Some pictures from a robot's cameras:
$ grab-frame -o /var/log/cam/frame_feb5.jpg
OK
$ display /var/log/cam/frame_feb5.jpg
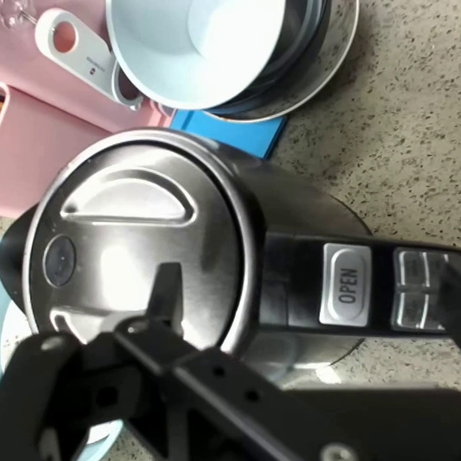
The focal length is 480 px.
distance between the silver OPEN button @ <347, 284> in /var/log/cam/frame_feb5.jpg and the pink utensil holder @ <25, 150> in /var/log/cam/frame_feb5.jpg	29.3 cm
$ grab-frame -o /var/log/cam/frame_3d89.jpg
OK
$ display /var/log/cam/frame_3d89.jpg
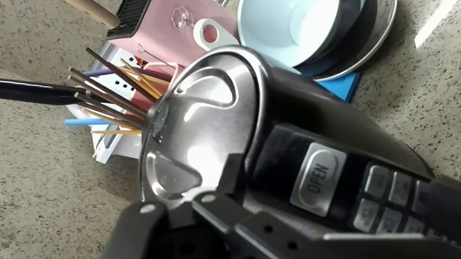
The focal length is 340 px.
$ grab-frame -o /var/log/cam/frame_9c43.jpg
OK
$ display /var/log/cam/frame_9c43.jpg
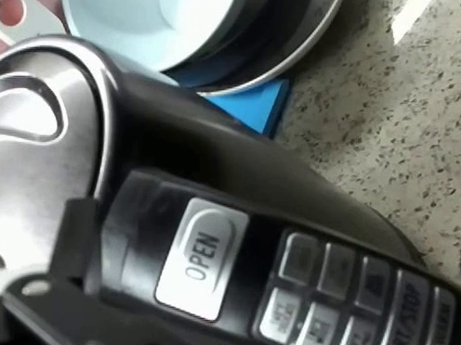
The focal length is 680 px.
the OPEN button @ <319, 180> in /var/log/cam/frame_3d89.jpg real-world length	3.0 cm
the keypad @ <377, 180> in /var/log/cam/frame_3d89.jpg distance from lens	14.7 cm
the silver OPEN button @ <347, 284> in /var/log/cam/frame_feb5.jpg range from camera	16.9 cm
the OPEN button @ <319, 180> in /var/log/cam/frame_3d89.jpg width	1.8 cm
